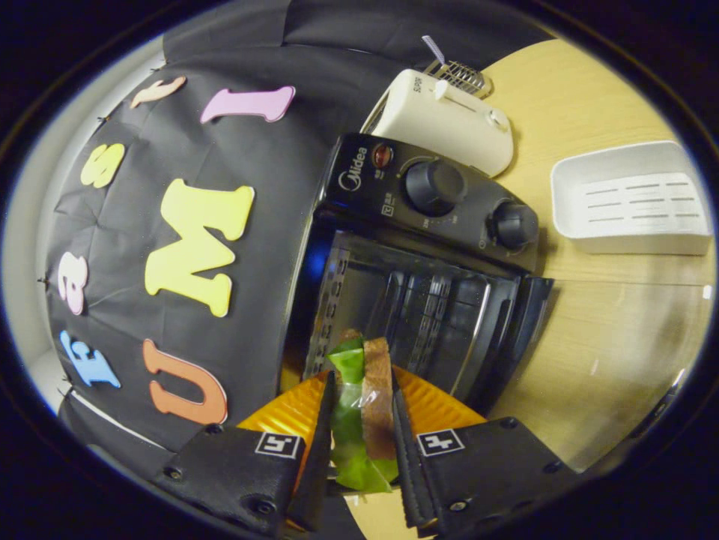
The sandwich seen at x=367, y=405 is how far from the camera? Looks like 10.1 centimeters.
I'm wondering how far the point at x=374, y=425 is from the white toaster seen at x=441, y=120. My estimate is 28.2 centimeters.
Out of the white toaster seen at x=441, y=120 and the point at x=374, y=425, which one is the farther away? The white toaster seen at x=441, y=120 is the more distant one.
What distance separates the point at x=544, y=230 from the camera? Somewhere near 19.2 centimeters.
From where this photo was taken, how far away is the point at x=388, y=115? 20.8 centimeters.
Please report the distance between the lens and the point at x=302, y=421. About 7.7 centimeters from the camera.
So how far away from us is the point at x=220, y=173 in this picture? It's roughly 50.5 centimeters from the lens.
